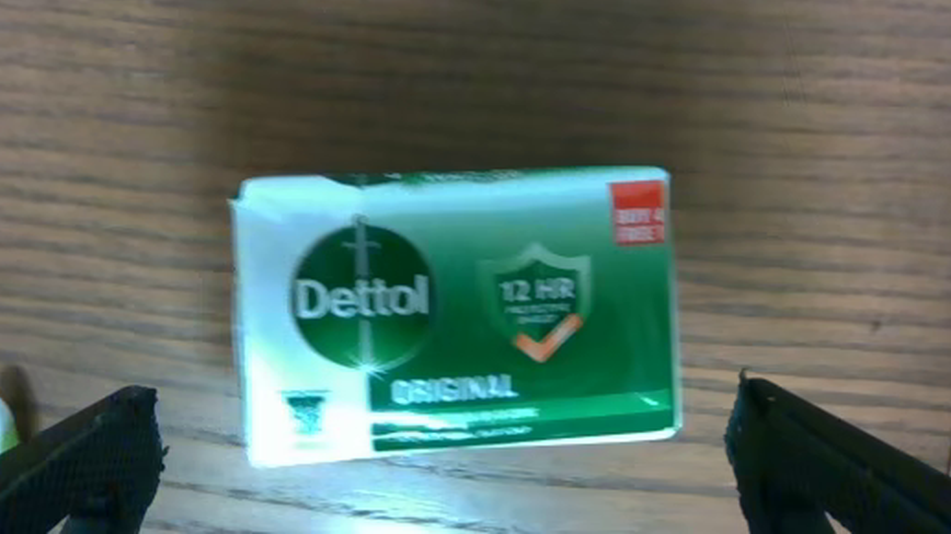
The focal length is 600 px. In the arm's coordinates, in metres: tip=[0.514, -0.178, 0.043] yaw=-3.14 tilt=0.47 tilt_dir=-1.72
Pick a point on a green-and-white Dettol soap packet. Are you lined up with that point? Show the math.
Green-and-white Dettol soap packet: pixel (458, 315)
Where the gripper would land: (421, 384)
Error right in the image ≈ 0.007 m
Error up in the image ≈ 0.013 m
Image right, in the arm's axes = (cos(yaw), sin(yaw)) = (cos(-3.14), sin(-3.14)) = (-1.000, -0.002)
Image up, in the arm's axes = (-sin(yaw), cos(yaw)) = (0.002, -1.000)
Move = error right × image right + error up × image up = 0.007 × (-1.000, -0.002) + 0.013 × (0.002, -1.000) = (-0.007, -0.013) m
New position = tip + move = (0.514, -0.178) + (-0.007, -0.013) = (0.507, -0.191) m
Length of the move = √((-0.007)² + (-0.013)²) = 0.015 m
Lined up (within 0.02 m)? 0.015 < 0.02, so yes
